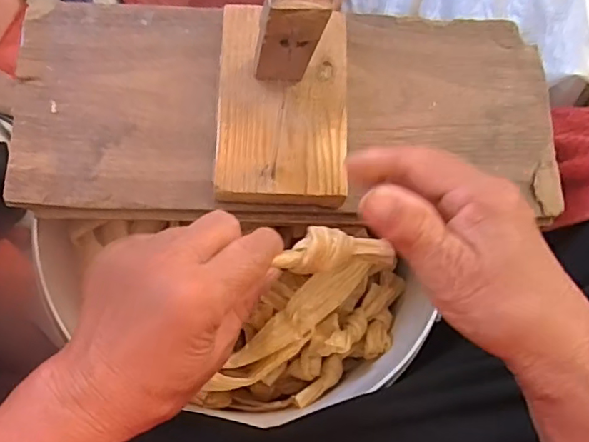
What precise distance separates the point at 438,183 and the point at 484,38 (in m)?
0.219

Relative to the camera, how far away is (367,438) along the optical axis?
0.354m

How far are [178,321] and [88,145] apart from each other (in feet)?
0.622

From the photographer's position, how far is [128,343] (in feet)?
0.814

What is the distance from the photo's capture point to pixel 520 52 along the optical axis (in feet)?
1.470

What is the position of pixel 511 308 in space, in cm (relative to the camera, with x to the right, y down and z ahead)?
(9.3, 3.8, 25.2)

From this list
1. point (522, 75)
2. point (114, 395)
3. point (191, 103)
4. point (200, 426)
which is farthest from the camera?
point (522, 75)

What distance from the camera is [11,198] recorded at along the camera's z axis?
355 mm

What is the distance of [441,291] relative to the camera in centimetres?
26.2

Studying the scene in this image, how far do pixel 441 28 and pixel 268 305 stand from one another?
255mm

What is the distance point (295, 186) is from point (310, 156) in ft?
0.080

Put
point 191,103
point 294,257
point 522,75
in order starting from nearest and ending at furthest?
point 294,257 → point 191,103 → point 522,75

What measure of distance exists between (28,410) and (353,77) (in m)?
0.307

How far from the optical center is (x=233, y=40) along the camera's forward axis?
395 millimetres

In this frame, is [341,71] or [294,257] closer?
[294,257]

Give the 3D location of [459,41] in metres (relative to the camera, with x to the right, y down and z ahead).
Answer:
(0.124, -0.136, 0.441)

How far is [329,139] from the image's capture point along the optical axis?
0.387 metres

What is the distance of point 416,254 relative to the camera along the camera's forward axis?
10.38 inches

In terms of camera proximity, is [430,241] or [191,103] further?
[191,103]

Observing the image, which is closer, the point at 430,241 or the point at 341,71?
the point at 430,241

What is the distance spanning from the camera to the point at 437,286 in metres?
0.263

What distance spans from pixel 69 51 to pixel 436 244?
0.970 feet

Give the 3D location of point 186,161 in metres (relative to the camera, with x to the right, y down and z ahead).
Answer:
(-0.076, -0.041, 0.386)
